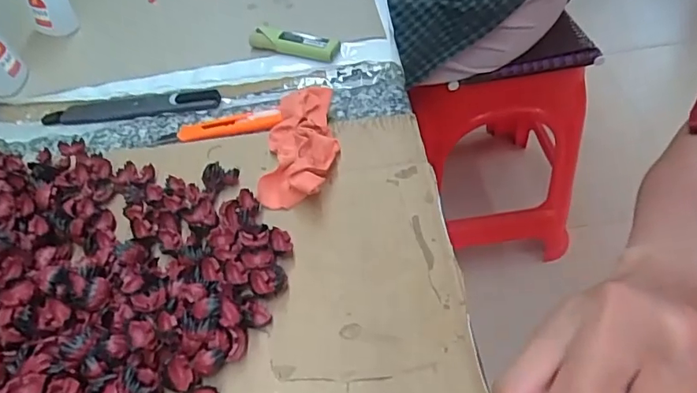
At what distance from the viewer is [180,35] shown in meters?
0.604

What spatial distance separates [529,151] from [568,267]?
1.001 ft

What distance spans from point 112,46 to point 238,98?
0.283 m

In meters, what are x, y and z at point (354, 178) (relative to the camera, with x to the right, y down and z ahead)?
(0.004, -0.012, 0.348)

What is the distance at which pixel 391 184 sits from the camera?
342 millimetres

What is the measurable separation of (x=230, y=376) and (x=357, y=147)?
176 mm

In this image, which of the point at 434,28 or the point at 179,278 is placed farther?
the point at 434,28

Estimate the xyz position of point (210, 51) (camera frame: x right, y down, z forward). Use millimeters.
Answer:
(-167, -175, 624)

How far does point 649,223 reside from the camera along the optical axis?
27.8 cm

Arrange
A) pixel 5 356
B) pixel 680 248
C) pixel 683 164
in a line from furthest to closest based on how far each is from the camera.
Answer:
pixel 683 164
pixel 5 356
pixel 680 248

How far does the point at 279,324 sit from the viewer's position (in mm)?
284

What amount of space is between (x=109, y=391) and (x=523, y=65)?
2.288 ft

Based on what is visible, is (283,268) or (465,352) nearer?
(465,352)

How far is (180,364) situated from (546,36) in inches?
27.42

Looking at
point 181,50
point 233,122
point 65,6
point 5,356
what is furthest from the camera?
point 181,50

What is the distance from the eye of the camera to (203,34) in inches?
23.68

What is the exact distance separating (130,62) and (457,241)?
665 millimetres

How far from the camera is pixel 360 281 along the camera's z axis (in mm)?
298

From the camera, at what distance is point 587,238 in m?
1.154

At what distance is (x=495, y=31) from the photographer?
27.32 inches

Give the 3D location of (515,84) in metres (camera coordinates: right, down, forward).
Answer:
(0.256, -0.172, 0.790)

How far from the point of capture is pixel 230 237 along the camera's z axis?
31.8cm
